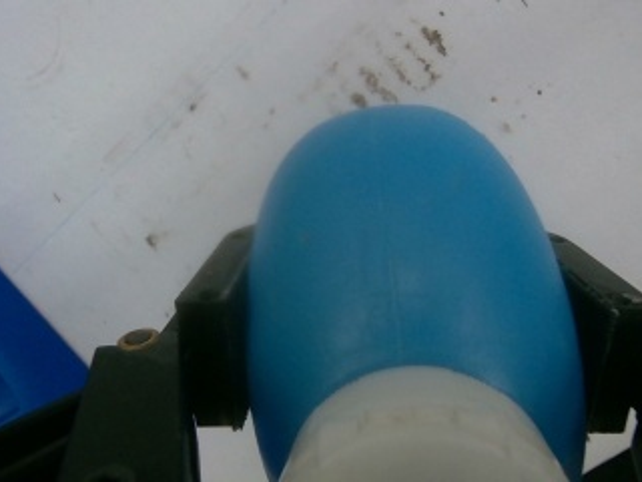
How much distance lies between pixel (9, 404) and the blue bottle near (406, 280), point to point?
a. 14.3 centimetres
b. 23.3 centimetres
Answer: b
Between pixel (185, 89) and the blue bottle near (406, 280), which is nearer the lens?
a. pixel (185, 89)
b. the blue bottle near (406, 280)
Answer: b
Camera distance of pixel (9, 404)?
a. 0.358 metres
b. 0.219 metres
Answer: b
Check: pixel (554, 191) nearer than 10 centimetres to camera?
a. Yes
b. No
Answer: b
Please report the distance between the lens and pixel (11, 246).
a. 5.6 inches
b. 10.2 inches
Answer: b
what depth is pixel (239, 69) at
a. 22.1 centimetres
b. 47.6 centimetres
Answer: a
